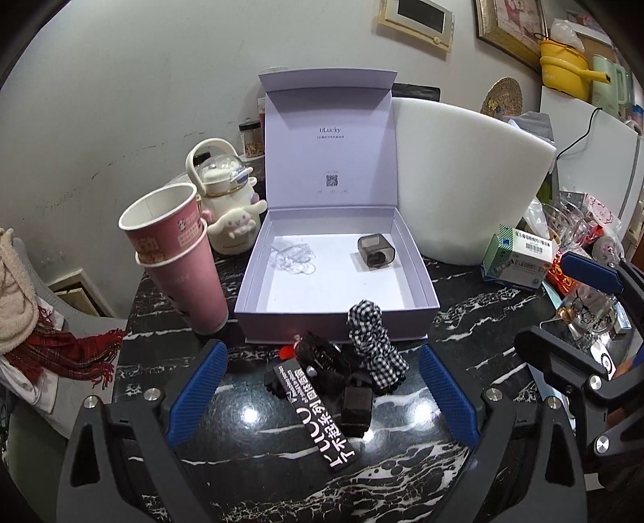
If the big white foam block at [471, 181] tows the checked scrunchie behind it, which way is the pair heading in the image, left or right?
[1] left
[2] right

[2] right

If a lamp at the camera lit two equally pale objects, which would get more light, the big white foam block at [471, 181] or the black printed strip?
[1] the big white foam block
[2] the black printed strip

[2] the black printed strip

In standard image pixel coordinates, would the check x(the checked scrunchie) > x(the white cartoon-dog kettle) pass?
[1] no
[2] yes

[2] yes

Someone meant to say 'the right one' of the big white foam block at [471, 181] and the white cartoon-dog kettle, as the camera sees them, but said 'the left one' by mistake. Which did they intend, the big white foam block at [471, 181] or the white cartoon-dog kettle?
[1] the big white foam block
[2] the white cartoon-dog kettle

[1] the big white foam block

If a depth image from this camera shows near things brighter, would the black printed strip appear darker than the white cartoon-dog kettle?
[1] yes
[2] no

[2] no

